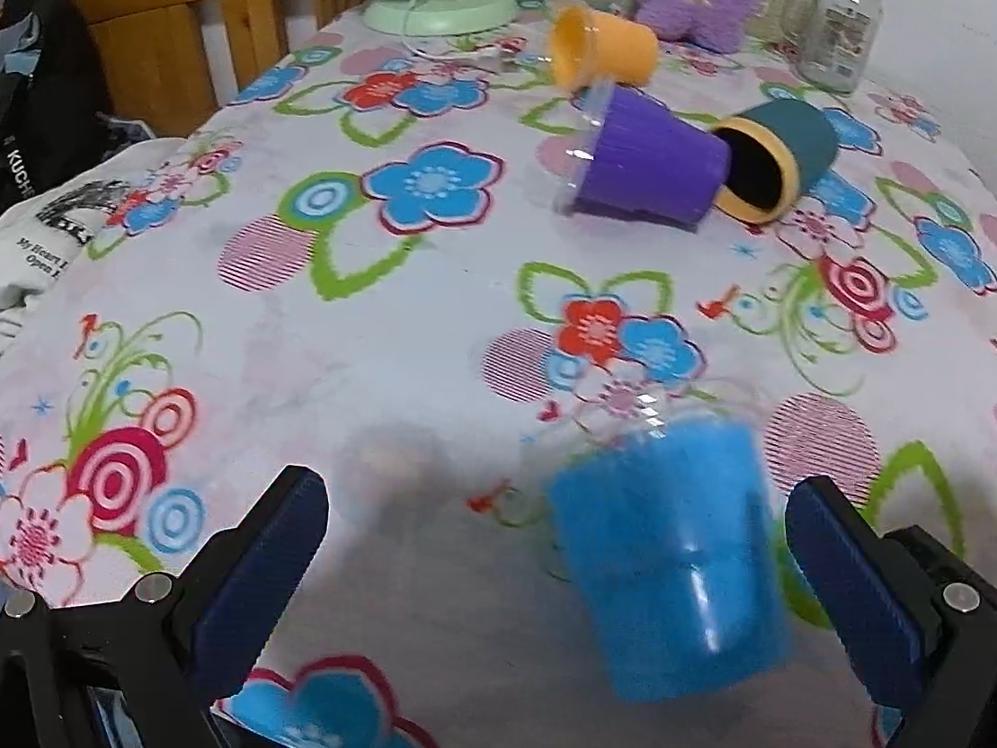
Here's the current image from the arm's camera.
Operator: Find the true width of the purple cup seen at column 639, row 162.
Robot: 8.3 cm
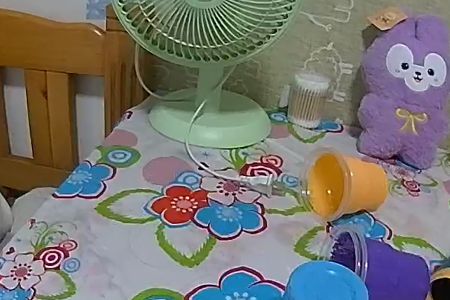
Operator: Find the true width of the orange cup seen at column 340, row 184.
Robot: 9.0 cm
